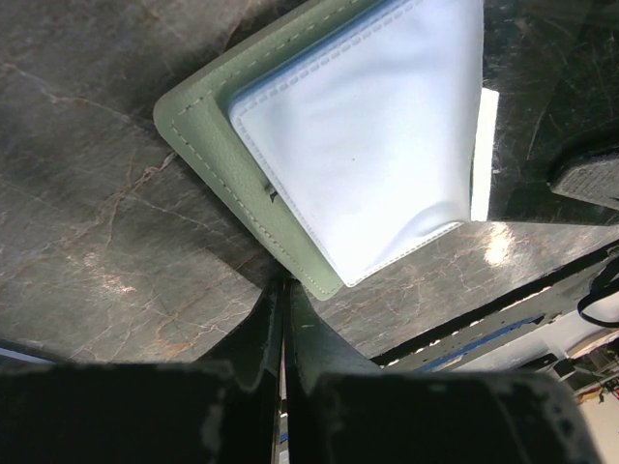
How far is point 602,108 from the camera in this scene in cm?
10.4

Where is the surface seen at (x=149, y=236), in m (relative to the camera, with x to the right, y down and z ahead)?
(-0.040, 0.001, 0.104)

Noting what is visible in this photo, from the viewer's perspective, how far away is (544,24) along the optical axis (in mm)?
87

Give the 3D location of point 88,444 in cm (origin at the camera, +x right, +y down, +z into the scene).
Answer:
(-1.6, 1.5, 2.9)

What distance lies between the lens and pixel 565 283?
31.9 centimetres

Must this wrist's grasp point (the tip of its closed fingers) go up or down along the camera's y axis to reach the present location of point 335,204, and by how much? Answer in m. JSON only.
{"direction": "up", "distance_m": 0.026}

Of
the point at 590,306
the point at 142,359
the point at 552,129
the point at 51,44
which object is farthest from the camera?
the point at 590,306

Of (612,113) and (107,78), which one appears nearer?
(107,78)

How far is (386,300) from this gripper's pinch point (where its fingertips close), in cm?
7.3

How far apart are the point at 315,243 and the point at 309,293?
4.7 centimetres

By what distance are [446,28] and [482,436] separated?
0.249 feet

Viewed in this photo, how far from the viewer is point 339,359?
0.258ft

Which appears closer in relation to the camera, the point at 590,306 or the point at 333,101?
the point at 333,101

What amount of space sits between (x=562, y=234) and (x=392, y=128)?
7.06 inches

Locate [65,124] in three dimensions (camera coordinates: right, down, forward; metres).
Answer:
(-0.044, -0.019, 0.073)

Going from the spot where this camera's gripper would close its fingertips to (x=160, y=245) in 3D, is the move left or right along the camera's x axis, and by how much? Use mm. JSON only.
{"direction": "left", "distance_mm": 30}

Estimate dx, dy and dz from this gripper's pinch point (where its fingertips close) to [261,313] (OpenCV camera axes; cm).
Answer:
(-0.3, 0.2, -4.4)

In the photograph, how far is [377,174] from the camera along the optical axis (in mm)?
108

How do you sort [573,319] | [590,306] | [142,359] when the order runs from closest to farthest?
[142,359] < [590,306] < [573,319]

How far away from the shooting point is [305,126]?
0.088 m

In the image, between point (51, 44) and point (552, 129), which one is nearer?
point (51, 44)

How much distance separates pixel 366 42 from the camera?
0.255ft

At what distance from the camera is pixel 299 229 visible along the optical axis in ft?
0.384

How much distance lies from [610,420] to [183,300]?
5.218 meters

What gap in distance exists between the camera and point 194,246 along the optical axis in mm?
114

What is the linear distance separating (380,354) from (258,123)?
227 mm
